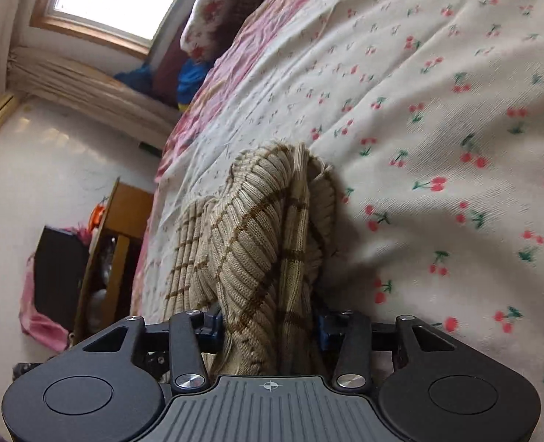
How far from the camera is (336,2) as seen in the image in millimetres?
267

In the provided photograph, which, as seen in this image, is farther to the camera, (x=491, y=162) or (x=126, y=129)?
(x=126, y=129)

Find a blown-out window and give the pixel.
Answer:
(112, 9)

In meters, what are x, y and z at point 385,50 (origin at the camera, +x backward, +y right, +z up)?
(-0.181, 0.092, 0.141)

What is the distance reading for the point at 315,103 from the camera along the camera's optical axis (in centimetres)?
24.4

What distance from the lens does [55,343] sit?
106.7 cm

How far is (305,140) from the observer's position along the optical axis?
0.237 meters

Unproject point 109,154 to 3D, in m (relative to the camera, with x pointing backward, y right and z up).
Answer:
(-2.143, -1.479, 0.622)

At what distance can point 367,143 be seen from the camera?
0.165 metres

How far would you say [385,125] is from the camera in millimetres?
154

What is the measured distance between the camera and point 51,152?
174.4 cm

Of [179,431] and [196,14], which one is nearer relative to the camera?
[179,431]

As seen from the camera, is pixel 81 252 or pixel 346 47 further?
pixel 81 252

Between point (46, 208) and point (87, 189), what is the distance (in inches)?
15.55

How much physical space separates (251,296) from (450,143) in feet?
0.393

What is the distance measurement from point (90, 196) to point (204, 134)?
1.823 meters

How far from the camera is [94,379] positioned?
0.158 ft

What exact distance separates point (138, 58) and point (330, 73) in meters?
2.450
